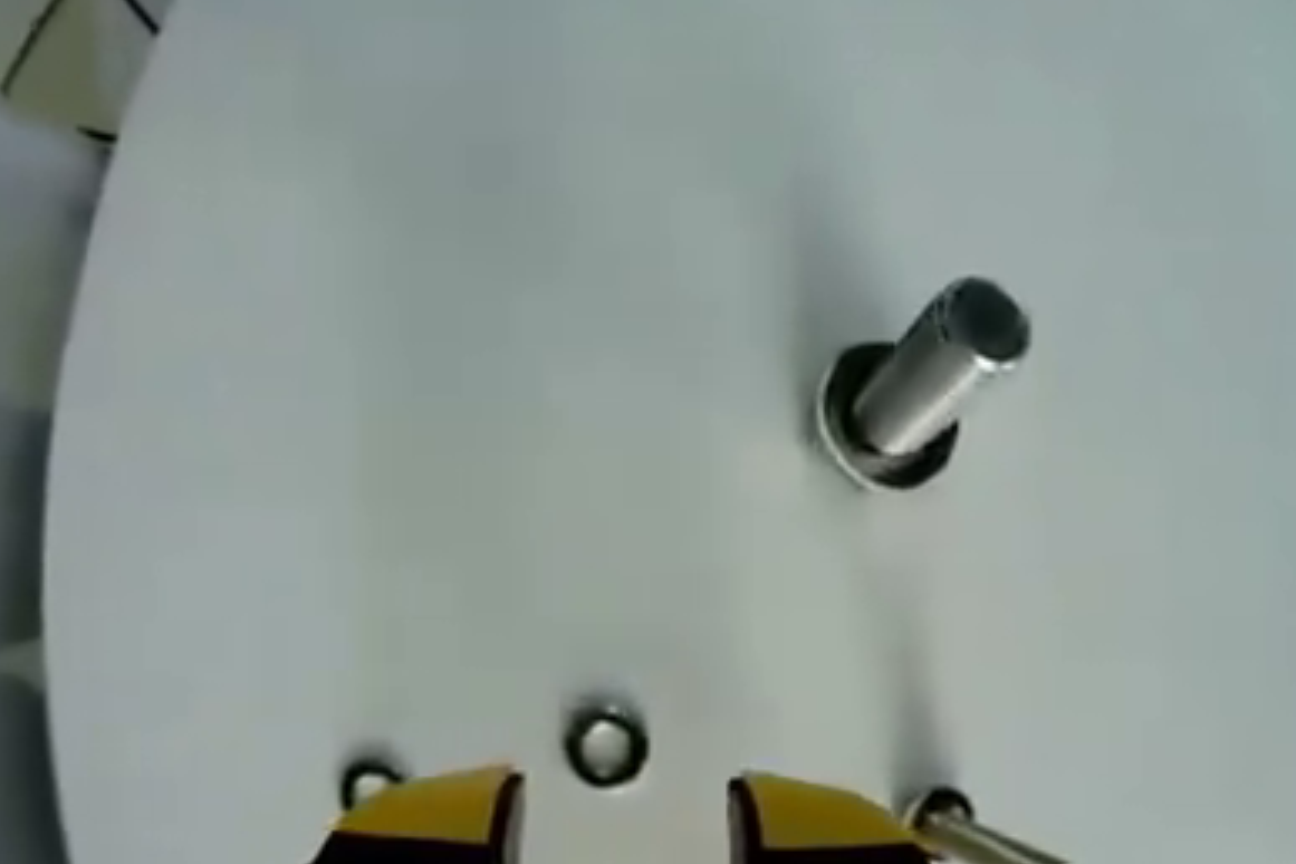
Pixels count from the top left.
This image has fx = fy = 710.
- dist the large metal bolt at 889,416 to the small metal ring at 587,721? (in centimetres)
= 9.3
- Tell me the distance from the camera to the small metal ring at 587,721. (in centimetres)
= 15.3
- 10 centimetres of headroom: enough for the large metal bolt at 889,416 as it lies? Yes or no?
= yes
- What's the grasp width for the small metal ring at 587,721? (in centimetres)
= 1.9
